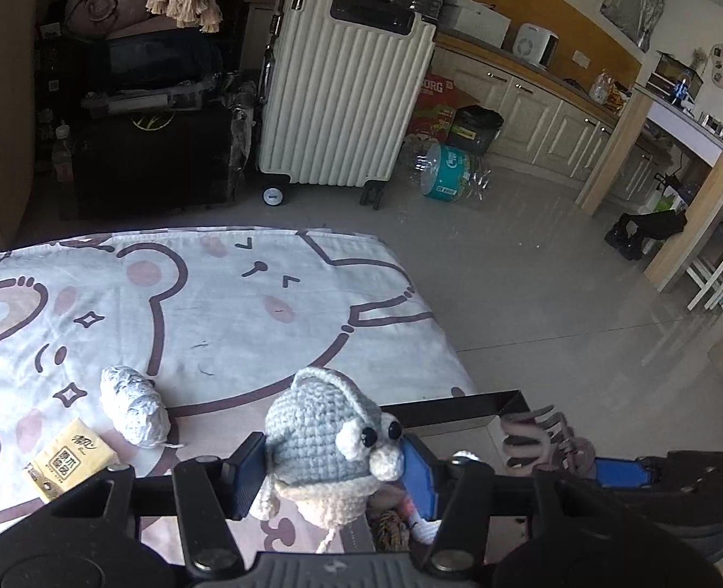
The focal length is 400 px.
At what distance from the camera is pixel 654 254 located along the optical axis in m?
1.641

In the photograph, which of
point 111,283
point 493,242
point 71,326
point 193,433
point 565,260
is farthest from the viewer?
point 565,260

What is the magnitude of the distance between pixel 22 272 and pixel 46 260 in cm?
3.8

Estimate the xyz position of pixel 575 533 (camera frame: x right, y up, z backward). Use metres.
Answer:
(0.042, -0.043, -0.058)

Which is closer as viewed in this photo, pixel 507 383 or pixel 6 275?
pixel 6 275

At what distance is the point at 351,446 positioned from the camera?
0.405ft

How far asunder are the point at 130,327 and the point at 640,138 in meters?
2.733

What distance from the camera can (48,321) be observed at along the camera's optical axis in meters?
0.352

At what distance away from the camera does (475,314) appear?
86.4cm

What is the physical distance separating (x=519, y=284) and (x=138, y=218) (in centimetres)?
95.2

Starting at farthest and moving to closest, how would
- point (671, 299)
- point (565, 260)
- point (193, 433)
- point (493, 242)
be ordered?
point (671, 299), point (565, 260), point (493, 242), point (193, 433)

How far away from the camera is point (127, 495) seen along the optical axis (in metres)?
0.069

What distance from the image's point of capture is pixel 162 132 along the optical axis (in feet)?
2.279

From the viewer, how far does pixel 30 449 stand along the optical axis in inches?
9.67

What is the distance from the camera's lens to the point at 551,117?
1667mm

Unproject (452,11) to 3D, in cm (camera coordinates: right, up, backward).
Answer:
(38.7, 117.1, -132.2)

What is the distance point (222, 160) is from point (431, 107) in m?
0.763

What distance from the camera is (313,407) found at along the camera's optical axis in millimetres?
133

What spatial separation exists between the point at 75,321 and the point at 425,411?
384 millimetres

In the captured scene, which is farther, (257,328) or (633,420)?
(633,420)

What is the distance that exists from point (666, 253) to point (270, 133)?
1652 mm

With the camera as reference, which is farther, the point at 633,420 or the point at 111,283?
the point at 633,420

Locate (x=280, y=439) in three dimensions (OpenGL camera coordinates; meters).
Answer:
(-0.028, -0.050, -0.130)
